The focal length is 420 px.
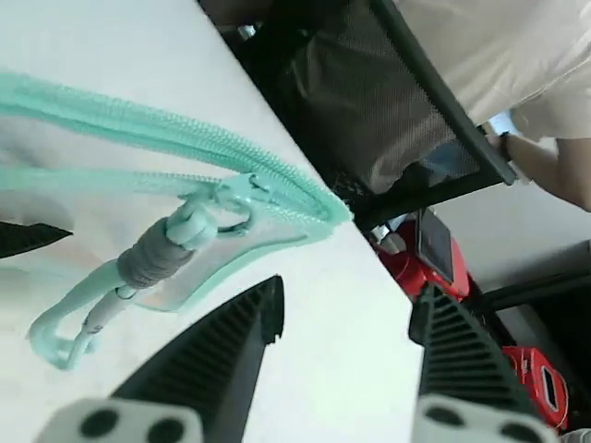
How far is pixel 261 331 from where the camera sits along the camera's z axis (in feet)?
0.381

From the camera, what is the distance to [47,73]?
0.365m

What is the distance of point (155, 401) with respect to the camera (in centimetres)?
8.4

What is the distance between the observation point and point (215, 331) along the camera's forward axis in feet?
0.342

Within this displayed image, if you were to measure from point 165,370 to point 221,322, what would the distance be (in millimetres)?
20

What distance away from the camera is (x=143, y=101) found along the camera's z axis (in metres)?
0.431

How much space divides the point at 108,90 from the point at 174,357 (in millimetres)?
384

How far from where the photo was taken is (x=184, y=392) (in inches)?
3.40

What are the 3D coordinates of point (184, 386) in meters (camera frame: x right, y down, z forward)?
(-0.025, 0.035, 0.088)

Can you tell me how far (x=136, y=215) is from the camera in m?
0.392

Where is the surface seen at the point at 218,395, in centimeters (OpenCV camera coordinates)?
(-1.8, 3.6, 8.8)

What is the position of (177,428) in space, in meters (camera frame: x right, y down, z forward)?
(-0.023, 0.037, 0.076)

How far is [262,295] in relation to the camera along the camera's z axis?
4.64 inches

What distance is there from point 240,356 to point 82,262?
0.967 feet

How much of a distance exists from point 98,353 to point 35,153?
175 millimetres

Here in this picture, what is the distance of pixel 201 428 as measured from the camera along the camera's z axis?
78 millimetres
